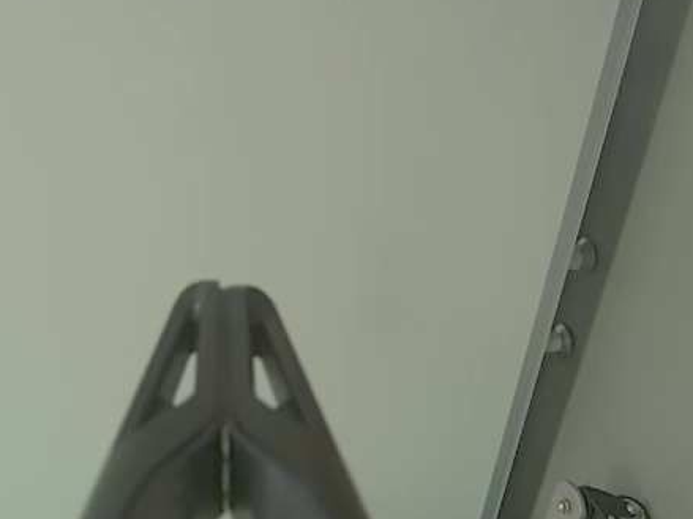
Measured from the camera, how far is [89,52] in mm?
583

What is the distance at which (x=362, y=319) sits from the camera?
2.549 feet

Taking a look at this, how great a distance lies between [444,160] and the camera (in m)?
0.711

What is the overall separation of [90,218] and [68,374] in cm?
17.0

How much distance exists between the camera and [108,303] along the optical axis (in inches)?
27.31

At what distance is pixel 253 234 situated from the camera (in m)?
0.700

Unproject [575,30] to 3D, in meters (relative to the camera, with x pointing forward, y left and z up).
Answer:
(0.681, -0.186, 0.190)

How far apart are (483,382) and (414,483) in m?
0.150

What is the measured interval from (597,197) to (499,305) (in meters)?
0.160

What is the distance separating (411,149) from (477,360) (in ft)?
0.837

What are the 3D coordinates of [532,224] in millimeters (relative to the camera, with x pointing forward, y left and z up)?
(770, -170, 32)

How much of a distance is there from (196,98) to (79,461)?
402 mm

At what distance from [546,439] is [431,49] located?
1.715 feet

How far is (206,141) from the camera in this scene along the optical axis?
0.645 m

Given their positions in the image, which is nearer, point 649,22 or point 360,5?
point 360,5

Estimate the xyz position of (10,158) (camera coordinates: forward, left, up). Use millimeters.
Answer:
(603, 277, 84)

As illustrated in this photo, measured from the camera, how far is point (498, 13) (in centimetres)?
65.6

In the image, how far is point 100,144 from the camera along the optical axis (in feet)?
2.037

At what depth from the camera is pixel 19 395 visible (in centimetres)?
71.3

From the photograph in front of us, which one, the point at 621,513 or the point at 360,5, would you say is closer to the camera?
the point at 360,5
